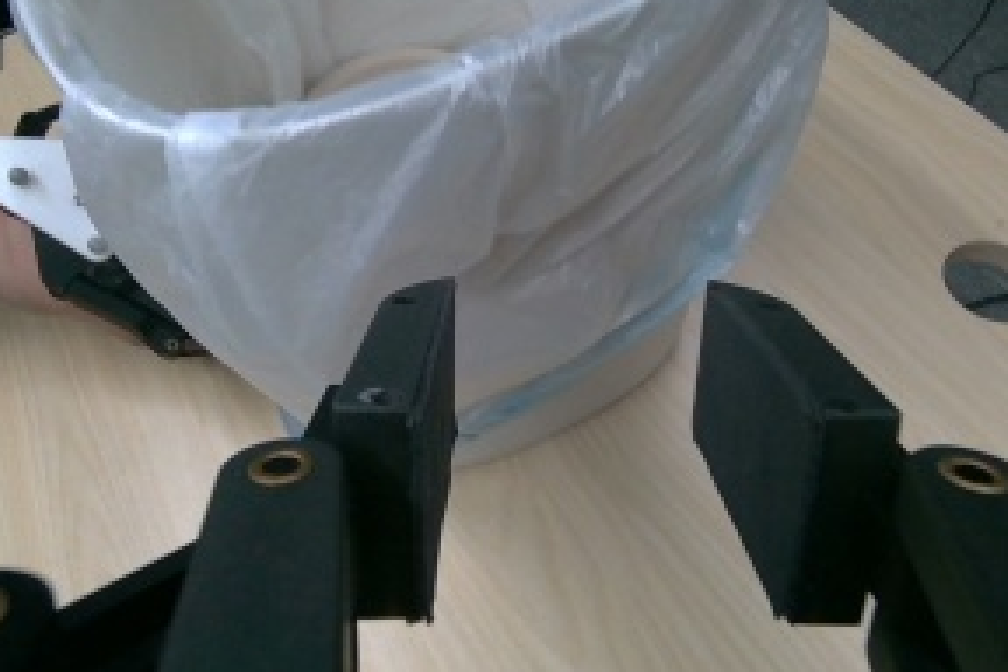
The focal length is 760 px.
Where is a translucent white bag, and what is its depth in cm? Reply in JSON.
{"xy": [579, 8], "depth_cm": 16.1}
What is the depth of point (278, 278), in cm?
17.3
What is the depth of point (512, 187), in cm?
17.8
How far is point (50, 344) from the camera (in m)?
0.421
